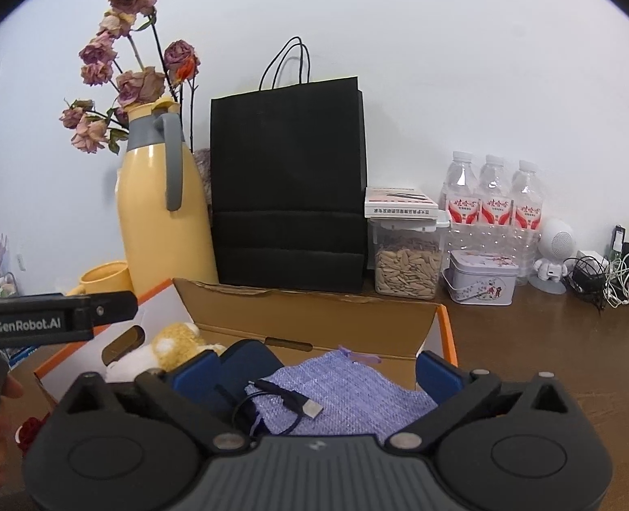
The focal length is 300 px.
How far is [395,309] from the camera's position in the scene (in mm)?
288

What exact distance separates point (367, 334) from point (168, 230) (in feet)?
0.93

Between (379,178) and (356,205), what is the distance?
0.429 feet

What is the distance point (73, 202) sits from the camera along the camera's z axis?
2.407 feet

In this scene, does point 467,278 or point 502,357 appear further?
point 467,278

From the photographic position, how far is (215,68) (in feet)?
1.70

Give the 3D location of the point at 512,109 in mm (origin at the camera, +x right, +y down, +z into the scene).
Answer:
(355, -275, 417)

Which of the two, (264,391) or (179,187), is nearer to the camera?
(264,391)

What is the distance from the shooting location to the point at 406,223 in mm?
393

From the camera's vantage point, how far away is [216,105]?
448 millimetres

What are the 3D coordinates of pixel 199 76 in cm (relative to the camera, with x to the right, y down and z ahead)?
(-24.4, -38.6, 53.1)

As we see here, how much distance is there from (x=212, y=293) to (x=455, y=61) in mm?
550

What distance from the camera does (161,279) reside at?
1.246 ft

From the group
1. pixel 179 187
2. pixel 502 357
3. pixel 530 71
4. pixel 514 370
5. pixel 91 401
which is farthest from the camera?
pixel 530 71

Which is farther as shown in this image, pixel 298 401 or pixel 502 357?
pixel 502 357

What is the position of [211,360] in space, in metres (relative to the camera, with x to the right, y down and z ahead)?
(-0.042, 0.043, 0.114)

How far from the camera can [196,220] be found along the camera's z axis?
39.9 centimetres

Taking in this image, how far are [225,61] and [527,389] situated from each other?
67.2 centimetres

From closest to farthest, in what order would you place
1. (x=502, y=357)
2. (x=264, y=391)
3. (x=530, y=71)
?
(x=264, y=391) → (x=502, y=357) → (x=530, y=71)

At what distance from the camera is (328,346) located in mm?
327

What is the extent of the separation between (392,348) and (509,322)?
197 millimetres

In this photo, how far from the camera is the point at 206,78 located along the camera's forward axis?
1.734 feet

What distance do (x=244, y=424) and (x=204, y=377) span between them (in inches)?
3.82
